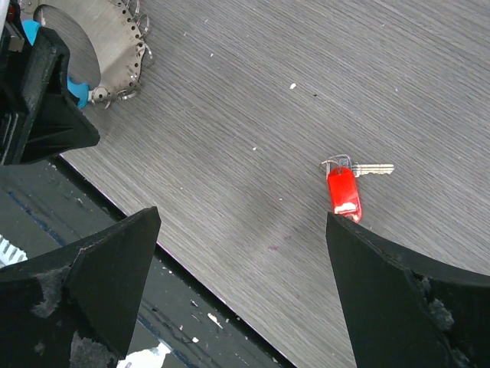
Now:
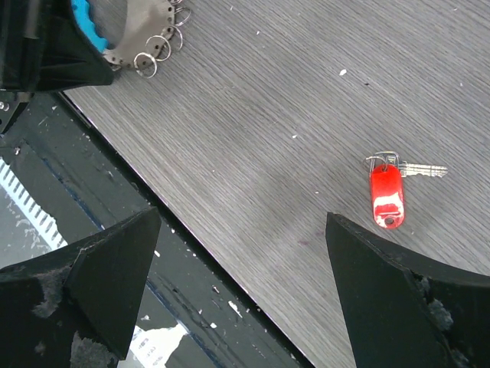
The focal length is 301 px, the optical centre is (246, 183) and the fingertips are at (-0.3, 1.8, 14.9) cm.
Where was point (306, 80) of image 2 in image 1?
[260, 96]
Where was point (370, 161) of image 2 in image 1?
[326, 165]
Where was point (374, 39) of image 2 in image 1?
[317, 54]
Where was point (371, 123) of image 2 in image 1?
[323, 130]
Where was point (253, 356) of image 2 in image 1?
[236, 365]
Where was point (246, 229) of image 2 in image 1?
[218, 241]
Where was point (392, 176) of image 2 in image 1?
[347, 177]
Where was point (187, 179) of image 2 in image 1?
[157, 199]
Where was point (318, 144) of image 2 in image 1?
[277, 154]
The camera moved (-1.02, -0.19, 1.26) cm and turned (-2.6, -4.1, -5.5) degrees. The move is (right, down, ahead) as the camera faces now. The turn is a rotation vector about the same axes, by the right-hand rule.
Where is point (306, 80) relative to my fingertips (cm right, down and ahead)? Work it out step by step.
Match in image 1: (260, 96)
Lens distortion: small
Without the rotation = (260, 96) rotated by (2.6, 4.1, 5.5) degrees = (291, 83)
Parallax in x = 291 - 306 = -15 px
Pixels from centre = 291 - 246 = 45 px
Depth = (focal length * move right - pixels from centre * move ahead) / parallax = (301 * (-1.02) - 45 * 1.26) / (-15) = (-307.02 - 56.7) / (-15) = -363.72 / (-15) = 24.2 cm
Right of the camera = (x - centre x) * depth / focal length = (306 - 246) * 24.2 / 301 = 4.8 cm
Down from the camera = (y - centre y) * depth / focal length = (80 - 183) * 24.2 / 301 = -8.3 cm
From the fingertips = (right, down, depth) - fingertips = (4.8, -8.3, 24.2) - (-0.3, 1.8, 14.9) = (5.1, -10.1, 9.3) cm
Between the fingers? no
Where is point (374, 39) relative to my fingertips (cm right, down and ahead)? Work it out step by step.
Match in image 1: (317, 54)
Lens distortion: small
Without the rotation = (317, 54) rotated by (2.6, 4.1, 5.5) degrees = (355, 43)
Parallax in x = 355 - 374 = -19 px
Pixels from centre = 355 - 246 = 109 px
Depth = (focal length * move right - pixels from centre * move ahead) / parallax = (301 * (-1.02) - 109 * 1.26) / (-19) = (-307.02 - 137.34) / (-19) = -444.36 / (-19) = 23.4 cm
Right of the camera ≈ 10.1 cm
Down from the camera ≈ -11.3 cm
From the fingertips = (right, down, depth) - fingertips = (10.1, -11.3, 23.4) - (-0.3, 1.8, 14.9) = (10.4, -13.1, 8.5) cm
Between the fingers? no
